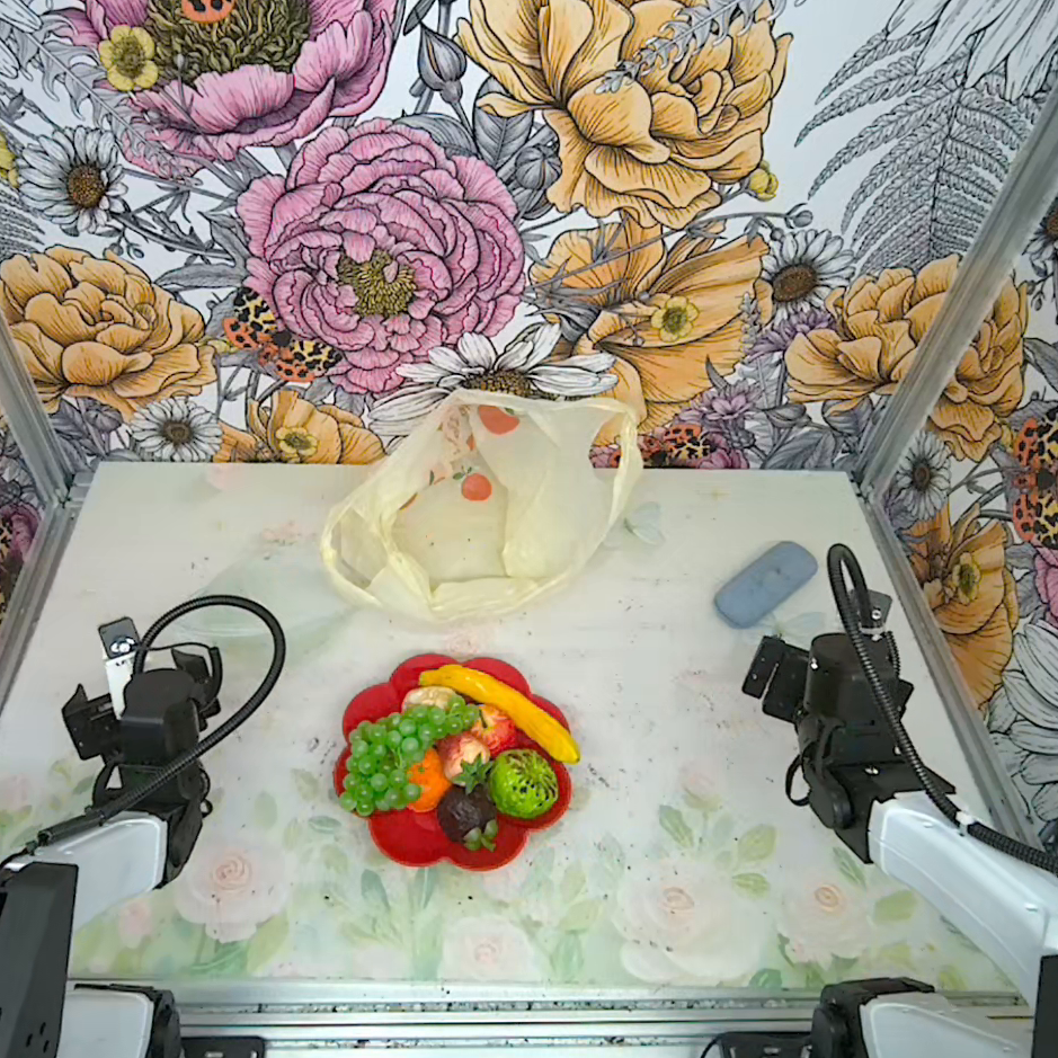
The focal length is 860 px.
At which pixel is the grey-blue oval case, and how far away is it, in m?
(757, 590), 1.068 m
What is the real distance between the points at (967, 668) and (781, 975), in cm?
49.5
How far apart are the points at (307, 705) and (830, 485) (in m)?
0.824
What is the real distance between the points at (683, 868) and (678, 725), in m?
0.163
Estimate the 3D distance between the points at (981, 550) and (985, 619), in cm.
8.4
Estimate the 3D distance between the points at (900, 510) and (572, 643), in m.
0.546
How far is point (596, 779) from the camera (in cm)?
94.5
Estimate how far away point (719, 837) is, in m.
0.905
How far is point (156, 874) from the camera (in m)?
0.648
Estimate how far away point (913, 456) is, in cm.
119.3
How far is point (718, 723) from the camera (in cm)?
98.7
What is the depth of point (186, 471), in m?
1.240
